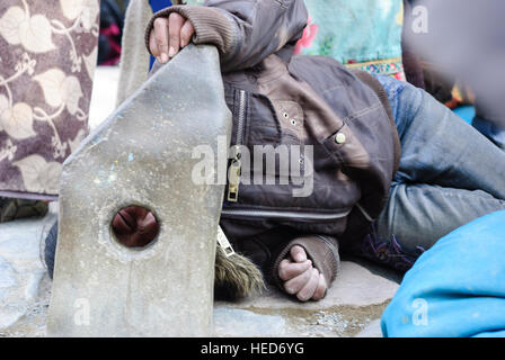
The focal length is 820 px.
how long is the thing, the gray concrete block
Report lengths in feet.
1.3
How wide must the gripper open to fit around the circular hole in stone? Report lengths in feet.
0.2
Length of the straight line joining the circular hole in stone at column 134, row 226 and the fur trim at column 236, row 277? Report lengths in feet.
0.6
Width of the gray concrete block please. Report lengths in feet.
0.7
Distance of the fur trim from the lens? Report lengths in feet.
4.1
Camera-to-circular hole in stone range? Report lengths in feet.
3.9
